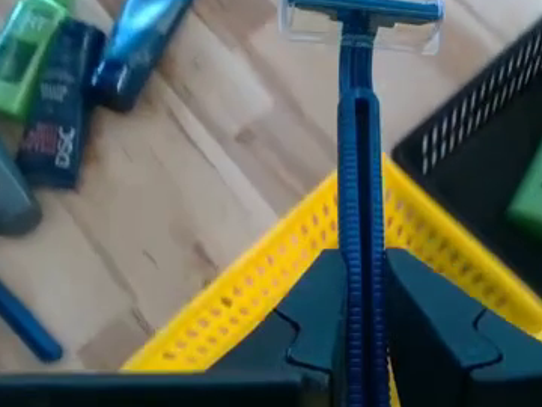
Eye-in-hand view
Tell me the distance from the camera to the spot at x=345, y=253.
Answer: The camera is 3.9 inches from the spot at x=345, y=253.
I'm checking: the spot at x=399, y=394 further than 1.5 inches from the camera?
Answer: Yes.
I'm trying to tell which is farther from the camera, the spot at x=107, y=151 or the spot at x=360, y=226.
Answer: The spot at x=107, y=151 is further.
